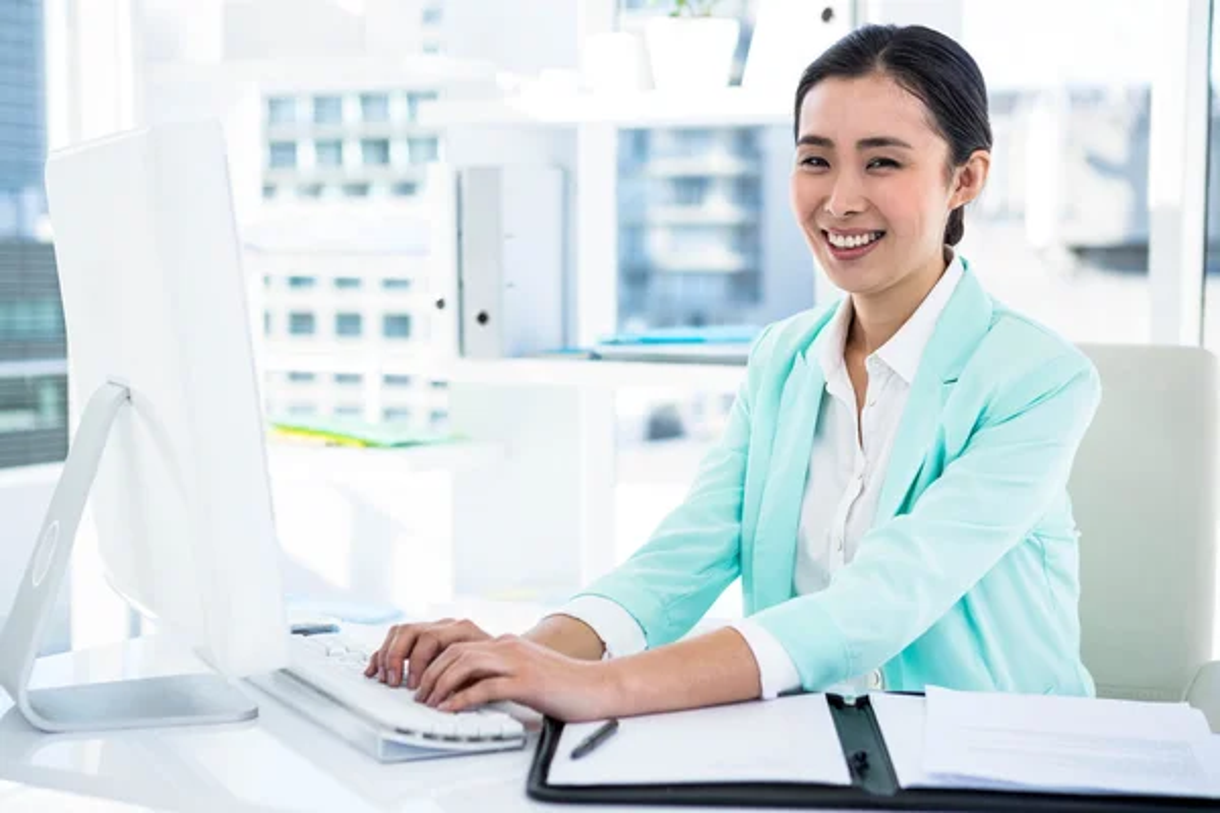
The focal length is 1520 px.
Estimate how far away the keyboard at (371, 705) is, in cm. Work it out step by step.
Endpoints: (289, 638), (524, 746)
Real size ≈ 18.9 cm
Size in the image = √((524 - 289)² + (746 - 638)²) = 259 px
Depth = focal length · real size / size in the image = 1520 · 18.9 / 259 = 110.9 cm
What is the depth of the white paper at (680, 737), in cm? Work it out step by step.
Endpoints: (556, 744), (842, 744)
Real size ≈ 19.9 cm
Size in the image = 842 - 556 = 286 px
Depth = focal length · real size / size in the image = 1520 · 19.9 / 286 = 105.8 cm
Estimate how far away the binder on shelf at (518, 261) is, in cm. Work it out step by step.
Endpoints: (508, 165), (515, 356)
Real size ≈ 30.3 cm
Size in the image = √((515 - 508)² + (356 - 165)²) = 191 px
Depth = focal length · real size / size in the image = 1520 · 30.3 / 191 = 241.1 cm
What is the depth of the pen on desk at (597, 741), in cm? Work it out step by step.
Endpoints: (570, 759), (618, 720)
Real size ≈ 4.3 cm
Size in the image = √((618 - 570)² + (759 - 720)²) = 62 px
Depth = focal length · real size / size in the image = 1520 · 4.3 / 62 = 105.4 cm
